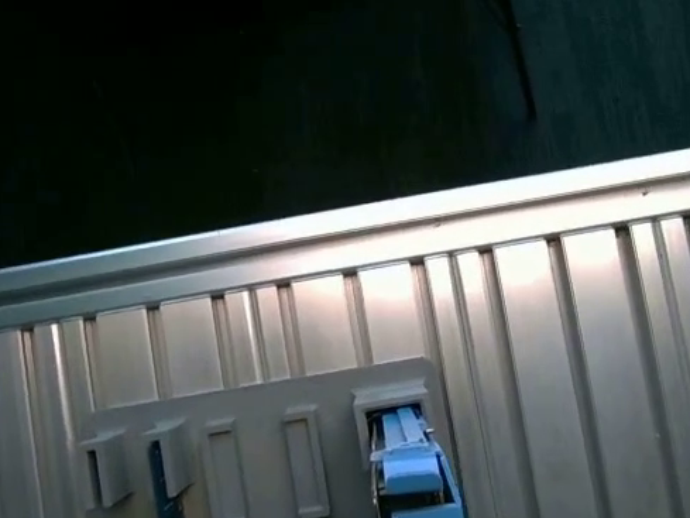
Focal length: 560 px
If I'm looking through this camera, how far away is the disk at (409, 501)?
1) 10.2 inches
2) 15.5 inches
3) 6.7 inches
3
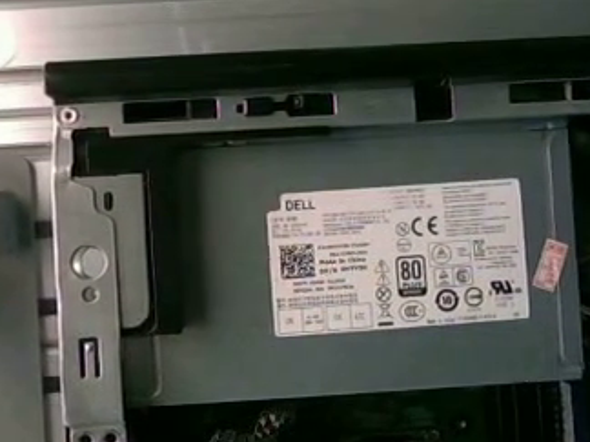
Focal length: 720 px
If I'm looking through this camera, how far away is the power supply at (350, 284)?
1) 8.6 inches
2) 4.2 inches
1
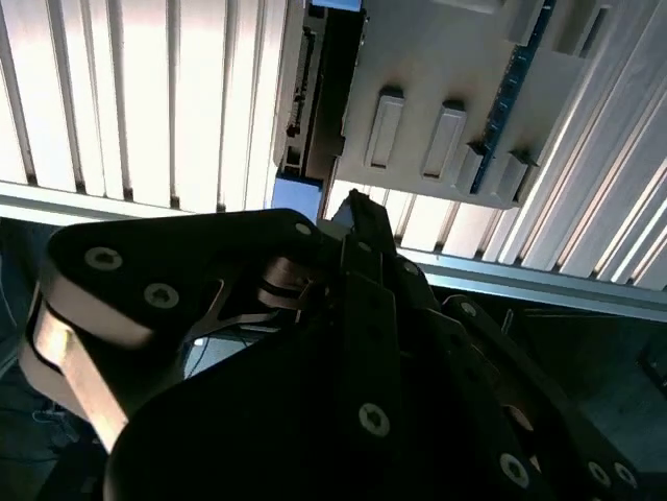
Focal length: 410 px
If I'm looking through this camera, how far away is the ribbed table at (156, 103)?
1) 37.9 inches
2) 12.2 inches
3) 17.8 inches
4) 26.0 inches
2
